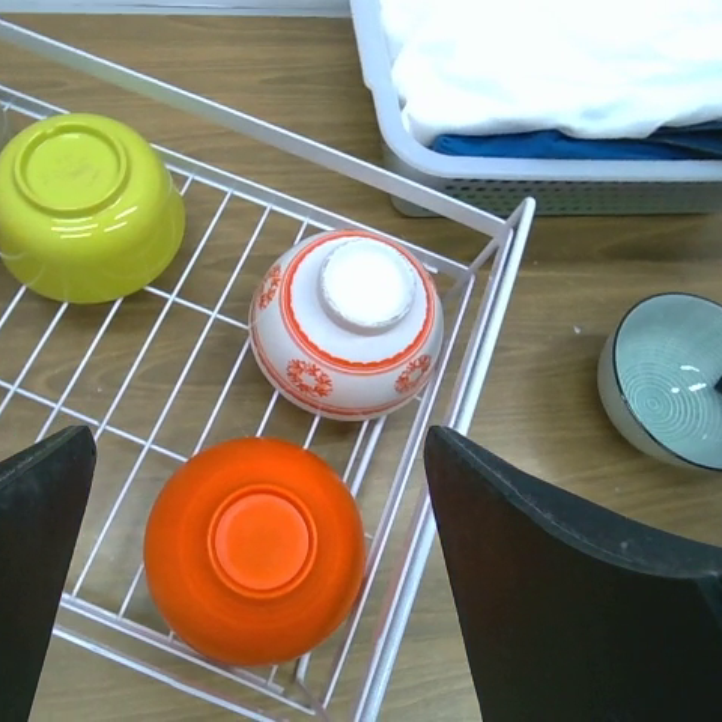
- the upturned orange bowl at (256, 548) forward distance from tips along the gripper's axis: 0.021 metres.
- remaining TCP advance to the dish rack at (516, 226): 0.165 metres.
- lateral move to align with the upturned orange bowl at (256, 548): 0.005 metres left.
- the dish rack at (516, 226) L/R of the jaws: Right.
